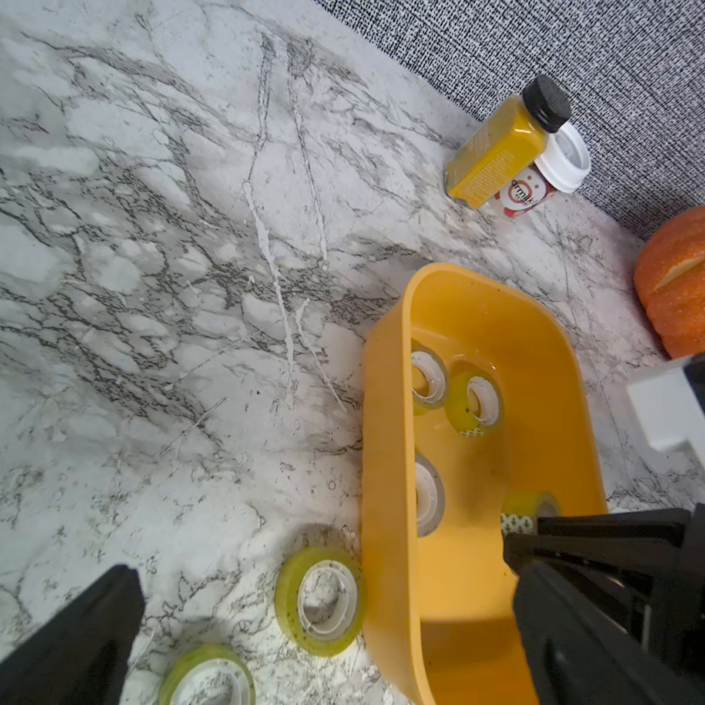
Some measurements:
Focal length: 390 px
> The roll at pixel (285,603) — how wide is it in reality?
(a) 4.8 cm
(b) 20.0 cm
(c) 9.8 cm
a
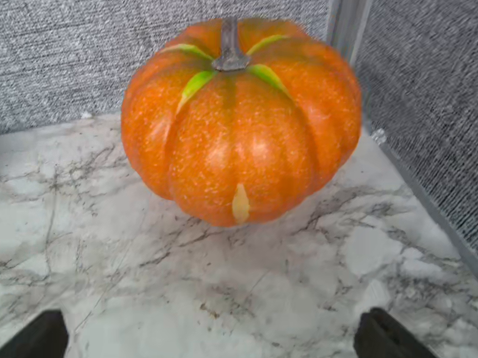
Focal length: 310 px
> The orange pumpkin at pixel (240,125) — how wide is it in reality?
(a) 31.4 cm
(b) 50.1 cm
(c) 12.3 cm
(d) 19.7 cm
d
